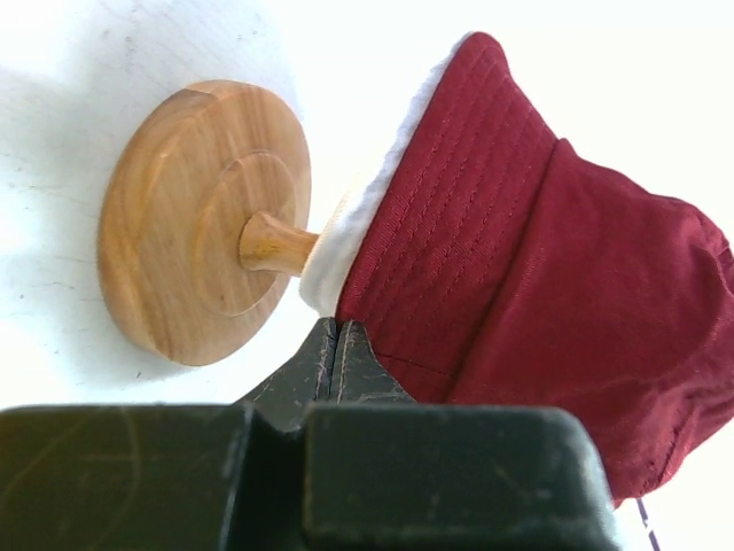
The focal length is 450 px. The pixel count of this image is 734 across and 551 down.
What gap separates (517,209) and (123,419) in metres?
0.149

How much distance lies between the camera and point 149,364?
9.33 inches

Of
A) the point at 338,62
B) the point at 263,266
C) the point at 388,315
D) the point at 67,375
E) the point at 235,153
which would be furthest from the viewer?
the point at 338,62

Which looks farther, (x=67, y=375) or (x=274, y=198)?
(x=274, y=198)

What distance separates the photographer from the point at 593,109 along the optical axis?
79.3cm

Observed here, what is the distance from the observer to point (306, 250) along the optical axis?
0.227m

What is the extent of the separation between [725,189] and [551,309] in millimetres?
932

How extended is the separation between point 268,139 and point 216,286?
8.3 centimetres

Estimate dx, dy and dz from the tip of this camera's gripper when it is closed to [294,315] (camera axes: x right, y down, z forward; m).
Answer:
(-0.050, 0.014, 0.242)

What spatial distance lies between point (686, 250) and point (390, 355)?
0.114m

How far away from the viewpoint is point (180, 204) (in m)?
0.195

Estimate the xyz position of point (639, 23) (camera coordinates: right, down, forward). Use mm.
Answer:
(358, -326, 567)

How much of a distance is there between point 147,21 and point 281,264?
0.119 meters

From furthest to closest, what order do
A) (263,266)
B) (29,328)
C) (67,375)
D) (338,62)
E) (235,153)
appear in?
(338,62) > (263,266) > (235,153) > (67,375) > (29,328)

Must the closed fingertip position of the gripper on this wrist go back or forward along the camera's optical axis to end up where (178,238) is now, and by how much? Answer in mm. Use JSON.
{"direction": "forward", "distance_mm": 50}

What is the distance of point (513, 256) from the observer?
0.515 feet

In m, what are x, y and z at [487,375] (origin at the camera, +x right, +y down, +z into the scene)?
(0.044, 0.033, 0.153)

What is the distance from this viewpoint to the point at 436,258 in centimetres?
15.0

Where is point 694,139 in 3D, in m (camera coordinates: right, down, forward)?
(0.587, -0.245, 0.778)

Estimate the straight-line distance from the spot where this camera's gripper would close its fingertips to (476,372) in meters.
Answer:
0.048

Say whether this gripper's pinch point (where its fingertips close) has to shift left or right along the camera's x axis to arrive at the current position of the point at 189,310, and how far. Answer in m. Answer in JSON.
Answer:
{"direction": "left", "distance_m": 0.077}

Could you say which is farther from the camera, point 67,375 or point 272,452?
point 67,375

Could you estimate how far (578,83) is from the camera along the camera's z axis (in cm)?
73.3

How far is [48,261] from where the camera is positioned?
0.168 meters

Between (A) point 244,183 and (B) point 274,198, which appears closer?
(A) point 244,183

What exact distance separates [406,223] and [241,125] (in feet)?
0.383

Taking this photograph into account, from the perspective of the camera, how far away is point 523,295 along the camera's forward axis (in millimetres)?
153
